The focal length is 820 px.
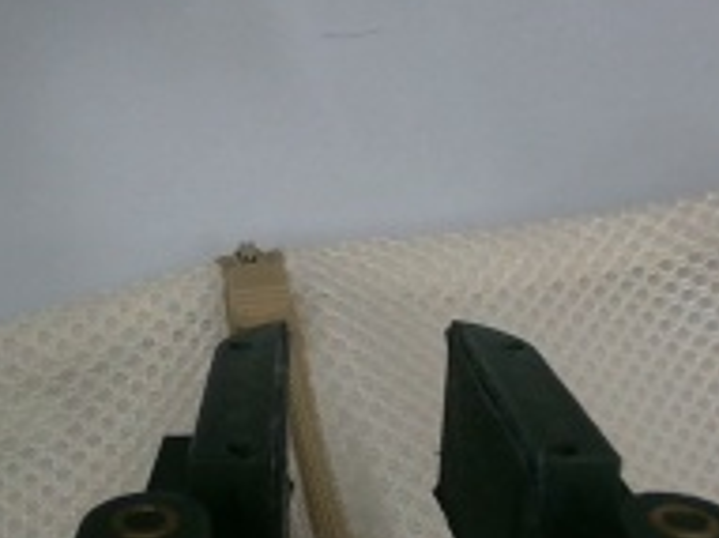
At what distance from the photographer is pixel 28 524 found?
0.15m

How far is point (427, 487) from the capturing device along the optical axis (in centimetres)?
15.6

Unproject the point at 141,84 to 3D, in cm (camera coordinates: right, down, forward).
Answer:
(-4.8, -4.0, 18.0)

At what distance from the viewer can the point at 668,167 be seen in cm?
19.6

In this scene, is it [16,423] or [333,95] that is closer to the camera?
[16,423]

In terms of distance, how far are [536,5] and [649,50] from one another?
0.096ft

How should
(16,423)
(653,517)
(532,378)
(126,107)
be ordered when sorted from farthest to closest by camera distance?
(126,107) > (16,423) > (532,378) > (653,517)

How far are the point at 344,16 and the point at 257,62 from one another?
24 millimetres

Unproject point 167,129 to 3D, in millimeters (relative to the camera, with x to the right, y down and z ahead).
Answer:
(-42, -30, 177)

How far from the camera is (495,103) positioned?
0.19 meters

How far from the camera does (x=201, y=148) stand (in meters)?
0.18

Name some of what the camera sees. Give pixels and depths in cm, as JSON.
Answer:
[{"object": "zipper", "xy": [314, 453], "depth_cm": 14.9}]

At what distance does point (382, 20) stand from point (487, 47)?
25 mm

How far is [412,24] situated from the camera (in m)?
0.20

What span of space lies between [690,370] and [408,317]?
6.1 cm

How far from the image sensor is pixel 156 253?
0.17 metres

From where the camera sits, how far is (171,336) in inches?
6.29

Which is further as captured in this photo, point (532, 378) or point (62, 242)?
point (62, 242)
